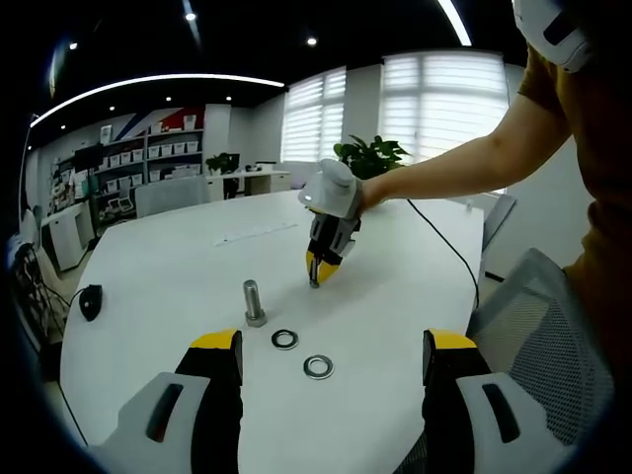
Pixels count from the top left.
Operator: depth from camera for the large bolt @ (x=254, y=303)
Reply in plain English.
Robot: Estimated at 260 mm.
Operator: Which object has the greater depth, the spot at (x=476, y=262) or the spot at (x=435, y=220)? Reply in plain English.
Robot: The spot at (x=435, y=220), I'd say.
Operator: What's the camera's distance to the spot at (x=266, y=83)? Reply in plain English.
Robot: I'd say 3065 mm.
Operator: Quick one: the spot at (x=410, y=280) nearer the lens than the spot at (x=384, y=82)?
Robot: Yes
Operator: In this photo, does the spot at (x=462, y=285) lie less than 800 mm from the point the shot was taken from?
Robot: Yes
Operator: Estimate how far from the lens the spot at (x=456, y=274) is. Reply in plain English.
Robot: It's about 452 mm away.
Operator: how far apart the large bolt @ (x=254, y=303) and the spot at (x=435, y=220)
Reply in plain English.
Robot: Best guess: 915 mm.
